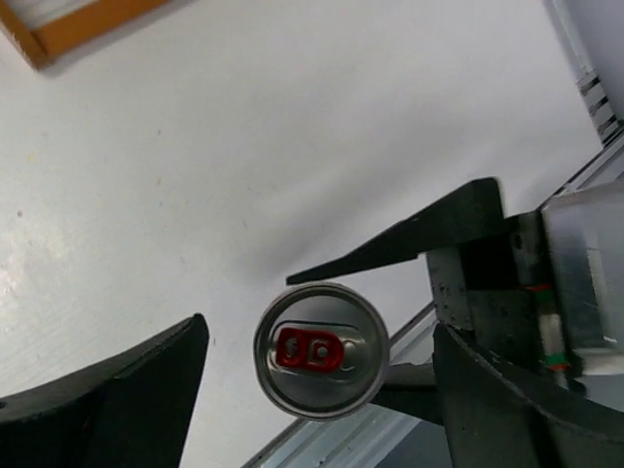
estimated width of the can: 0.052 meters
